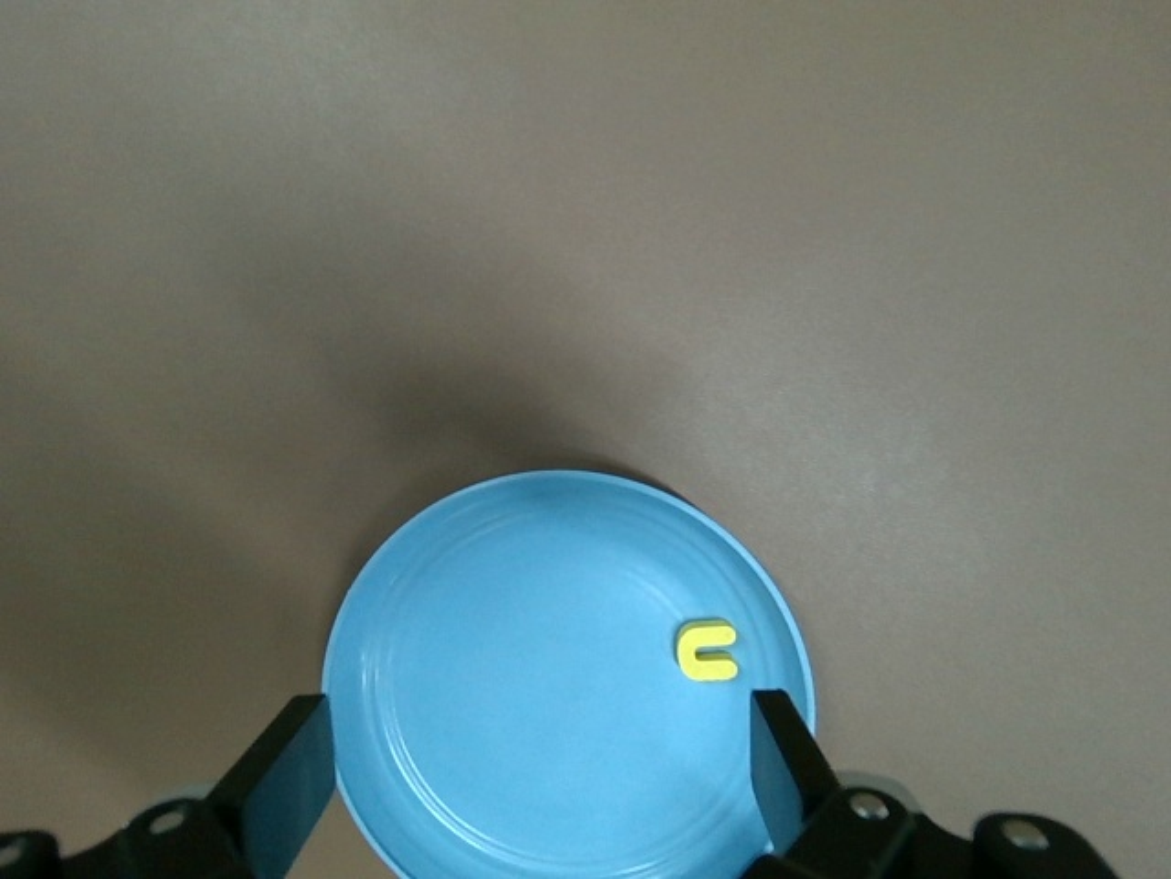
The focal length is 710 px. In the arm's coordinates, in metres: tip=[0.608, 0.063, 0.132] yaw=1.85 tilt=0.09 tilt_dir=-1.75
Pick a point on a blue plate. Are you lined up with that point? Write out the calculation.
Blue plate: at (526, 733)
Spot straight below the gripper: (587, 562)
Offset right in the image ≈ -0.027 m
Offset up in the image ≈ -0.075 m
Image right, in the arm's axes = (cos(yaw), sin(yaw)) = (cos(1.85), sin(1.85)) = (-0.276, 0.961)
Image up, in the arm's axes = (-sin(yaw), cos(yaw)) = (-0.961, -0.276)
Move = offset right · image right + offset up · image up = -0.027 · (-0.276, 0.961) + (-0.075) · (-0.961, -0.276) = (0.080, -0.005) m
Target = tip + move = (0.608, 0.063) + (0.080, -0.005) = (0.688, 0.058) m
Length of the move = √(0.080² + (-0.005)²) = 0.080 m
Lined up (within 0.02 m)? 0.080 ≥ 0.02, so no
